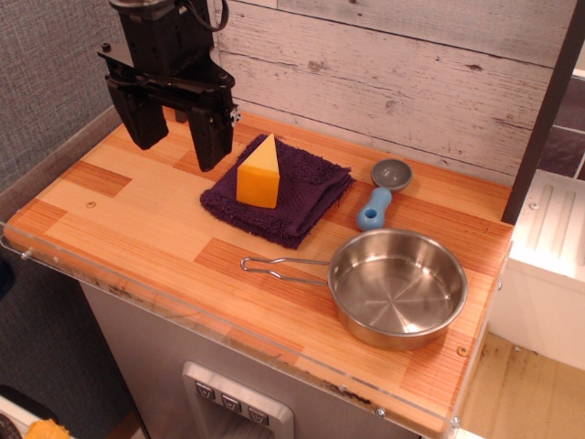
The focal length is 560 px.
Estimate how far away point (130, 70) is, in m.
0.35
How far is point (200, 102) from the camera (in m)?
0.33
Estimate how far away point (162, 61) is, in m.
0.32
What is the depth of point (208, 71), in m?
0.32
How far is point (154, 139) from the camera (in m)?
0.39
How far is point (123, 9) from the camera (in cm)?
29.3
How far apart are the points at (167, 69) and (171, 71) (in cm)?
0.3
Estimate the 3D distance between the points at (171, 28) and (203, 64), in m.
0.03
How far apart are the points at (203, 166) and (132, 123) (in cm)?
5.7
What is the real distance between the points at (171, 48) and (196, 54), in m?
0.02
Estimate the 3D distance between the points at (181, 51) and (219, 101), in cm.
3.6
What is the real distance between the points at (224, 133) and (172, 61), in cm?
5.9
